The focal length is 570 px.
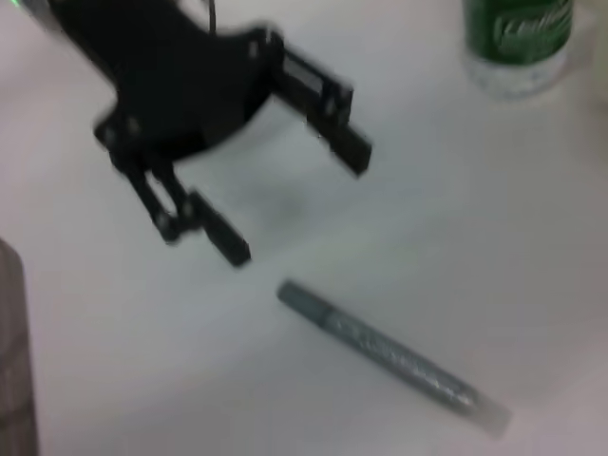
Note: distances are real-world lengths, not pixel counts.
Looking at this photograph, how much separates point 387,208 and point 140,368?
16.7cm

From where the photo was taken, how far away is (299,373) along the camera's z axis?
11.77 inches

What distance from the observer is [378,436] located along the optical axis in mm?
273

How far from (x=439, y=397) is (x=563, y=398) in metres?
0.055

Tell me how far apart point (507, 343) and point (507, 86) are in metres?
0.154

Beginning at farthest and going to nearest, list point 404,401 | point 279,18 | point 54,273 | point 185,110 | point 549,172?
point 279,18, point 54,273, point 549,172, point 404,401, point 185,110

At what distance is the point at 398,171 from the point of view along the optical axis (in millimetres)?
347

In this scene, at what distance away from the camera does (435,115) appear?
1.186 ft

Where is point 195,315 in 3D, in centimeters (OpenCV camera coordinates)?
(-6.7, 5.0, 33.3)

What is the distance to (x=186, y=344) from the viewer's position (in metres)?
0.325

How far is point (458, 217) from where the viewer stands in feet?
1.054

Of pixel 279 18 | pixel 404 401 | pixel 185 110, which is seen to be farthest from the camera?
pixel 279 18

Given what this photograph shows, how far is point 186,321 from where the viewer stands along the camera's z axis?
33.3cm

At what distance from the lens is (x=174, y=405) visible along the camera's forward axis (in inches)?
12.15

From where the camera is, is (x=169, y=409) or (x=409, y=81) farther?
(x=409, y=81)

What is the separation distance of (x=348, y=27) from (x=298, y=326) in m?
0.233

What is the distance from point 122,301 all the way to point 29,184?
0.143 meters

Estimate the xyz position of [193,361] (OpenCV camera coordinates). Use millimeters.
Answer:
(-65, 73, 319)

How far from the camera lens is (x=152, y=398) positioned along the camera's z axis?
0.314m

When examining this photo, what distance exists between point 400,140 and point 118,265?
0.195 metres

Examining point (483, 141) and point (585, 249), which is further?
point (483, 141)

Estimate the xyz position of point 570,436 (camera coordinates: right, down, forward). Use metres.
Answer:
(0.113, 0.090, 0.253)

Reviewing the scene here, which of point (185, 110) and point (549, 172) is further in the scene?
point (549, 172)
